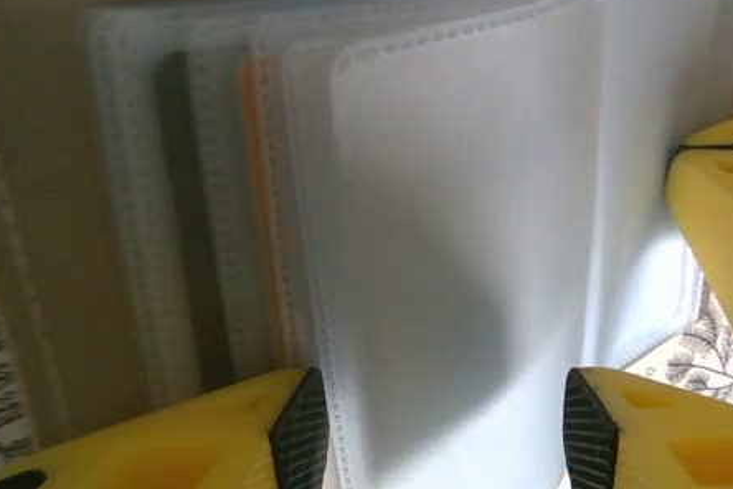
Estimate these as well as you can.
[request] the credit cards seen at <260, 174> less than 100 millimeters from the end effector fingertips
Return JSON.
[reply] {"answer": true}
